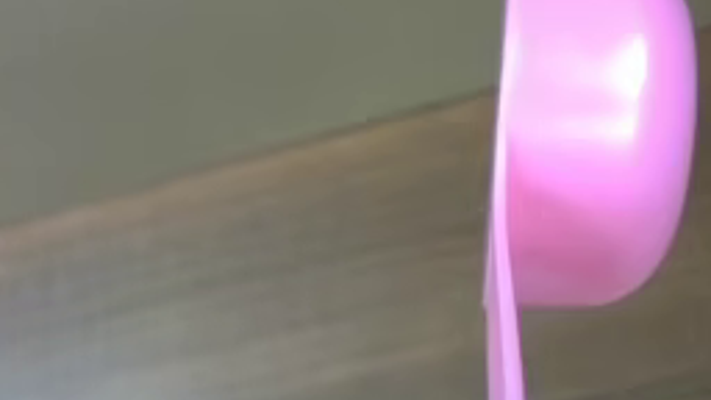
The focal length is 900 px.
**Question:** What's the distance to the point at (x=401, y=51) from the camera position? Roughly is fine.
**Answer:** 573 mm

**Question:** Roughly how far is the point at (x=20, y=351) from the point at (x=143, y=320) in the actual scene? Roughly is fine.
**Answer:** 84 mm

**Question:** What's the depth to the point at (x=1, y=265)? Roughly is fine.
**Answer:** 676 mm

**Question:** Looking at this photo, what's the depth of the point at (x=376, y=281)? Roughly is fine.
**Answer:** 569 mm

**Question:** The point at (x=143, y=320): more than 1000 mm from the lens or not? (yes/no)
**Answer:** No

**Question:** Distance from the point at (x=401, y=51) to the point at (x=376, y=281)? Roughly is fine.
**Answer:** 145 mm

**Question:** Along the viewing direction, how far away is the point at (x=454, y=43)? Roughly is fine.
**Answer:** 569 mm

